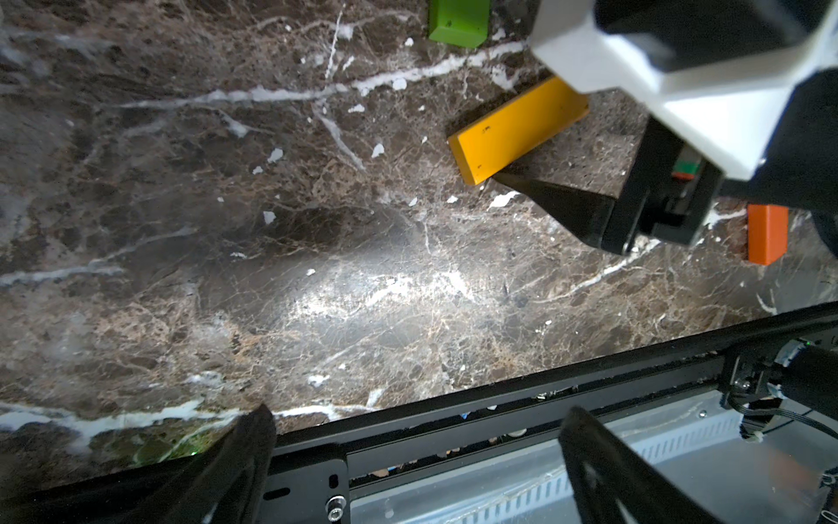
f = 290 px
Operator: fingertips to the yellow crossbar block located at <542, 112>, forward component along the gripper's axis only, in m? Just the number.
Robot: 0.131
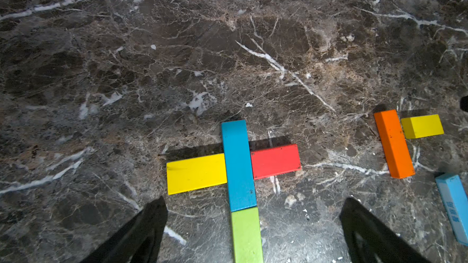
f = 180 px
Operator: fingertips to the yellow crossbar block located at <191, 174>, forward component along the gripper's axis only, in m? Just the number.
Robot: 0.074
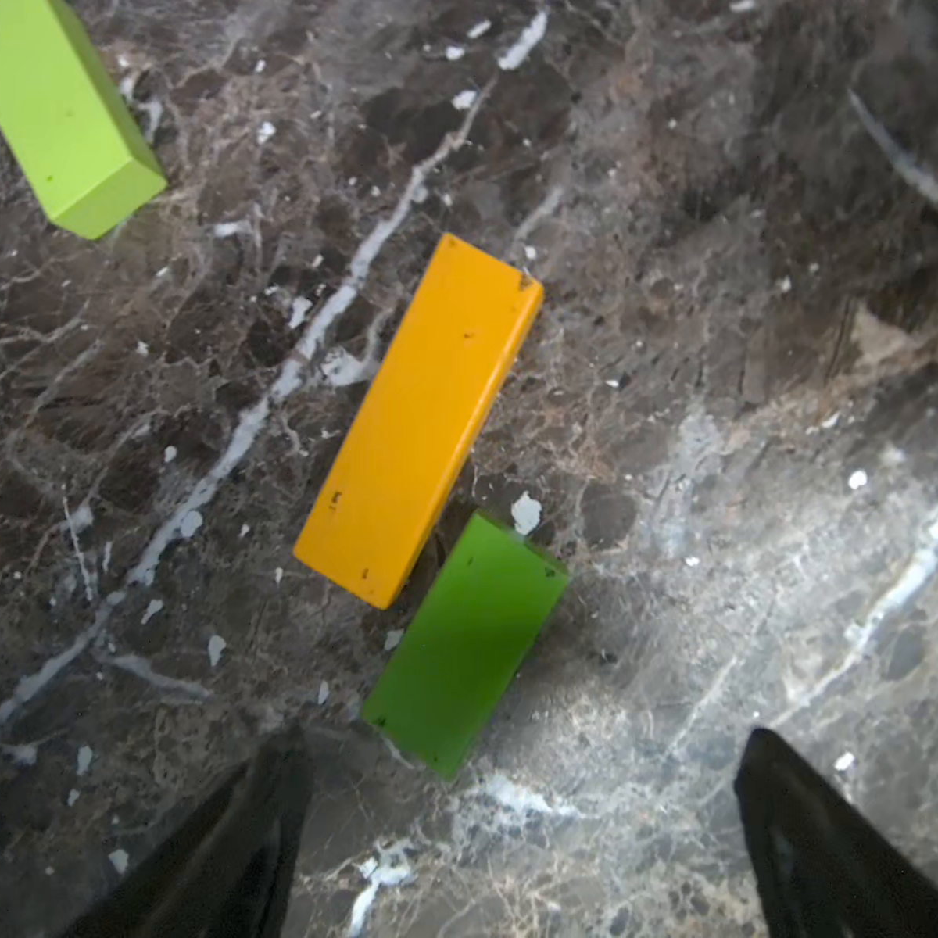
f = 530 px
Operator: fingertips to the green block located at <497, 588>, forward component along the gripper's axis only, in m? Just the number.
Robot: 0.044
